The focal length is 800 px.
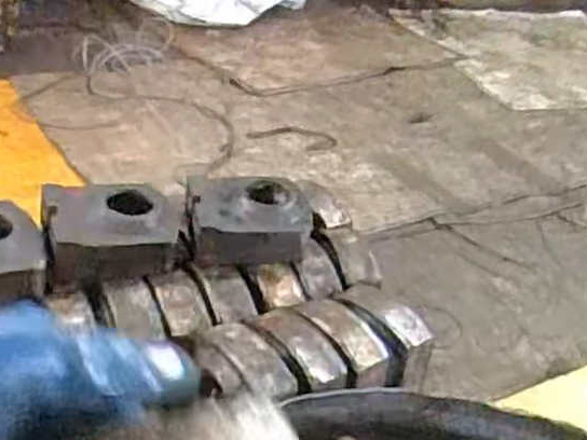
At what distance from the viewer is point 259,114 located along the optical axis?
2394 millimetres

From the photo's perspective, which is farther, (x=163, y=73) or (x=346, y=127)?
(x=163, y=73)

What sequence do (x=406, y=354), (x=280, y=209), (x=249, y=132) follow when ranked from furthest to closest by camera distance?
(x=249, y=132), (x=280, y=209), (x=406, y=354)

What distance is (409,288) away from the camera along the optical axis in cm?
163.7

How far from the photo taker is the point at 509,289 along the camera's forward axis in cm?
165.4

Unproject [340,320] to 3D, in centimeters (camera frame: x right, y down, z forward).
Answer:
(6.9, 14.9, 118.0)

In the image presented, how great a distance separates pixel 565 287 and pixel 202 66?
1461mm

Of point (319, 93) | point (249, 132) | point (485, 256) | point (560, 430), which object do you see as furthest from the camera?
point (319, 93)

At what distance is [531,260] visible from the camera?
5.707ft

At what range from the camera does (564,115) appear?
8.440 feet

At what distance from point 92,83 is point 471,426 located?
1.97 m

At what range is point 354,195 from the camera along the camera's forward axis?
2.04m

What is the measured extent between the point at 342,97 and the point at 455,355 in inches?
48.35

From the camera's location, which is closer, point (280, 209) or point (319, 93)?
point (280, 209)

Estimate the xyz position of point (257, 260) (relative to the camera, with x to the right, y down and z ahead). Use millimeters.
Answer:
(-58, 65, 1288)

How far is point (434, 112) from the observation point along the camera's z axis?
2508mm

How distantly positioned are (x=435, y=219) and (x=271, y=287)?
0.70m

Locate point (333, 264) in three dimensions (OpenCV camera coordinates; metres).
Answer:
(0.067, 0.075, 1.334)

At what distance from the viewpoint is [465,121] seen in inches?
98.92

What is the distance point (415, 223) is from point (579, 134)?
849 mm

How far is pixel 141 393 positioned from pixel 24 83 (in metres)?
2.33

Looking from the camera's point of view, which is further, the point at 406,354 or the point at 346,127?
the point at 346,127

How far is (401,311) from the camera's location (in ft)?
4.00
